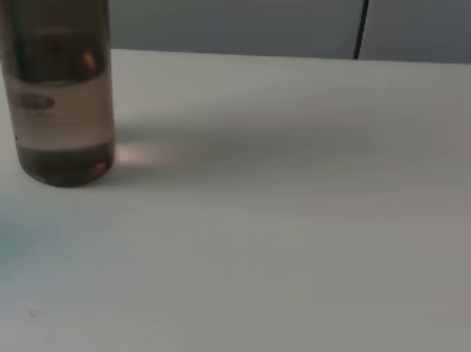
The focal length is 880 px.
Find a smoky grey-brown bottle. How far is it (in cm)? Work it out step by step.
Position in the image: (54, 88)
Edge pixels: (4, 73), (110, 67)
Size in the image = sqrt((110 - 4)^2 + (73 - 67)^2) = 106 px
Actual size: about 6.1 cm
Distance from the camera = focal length * actual size / size in the image = 880 * 6.1 / 106 = 50.6 cm
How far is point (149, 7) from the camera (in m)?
0.752
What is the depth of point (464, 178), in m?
0.578
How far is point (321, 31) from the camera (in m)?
0.762
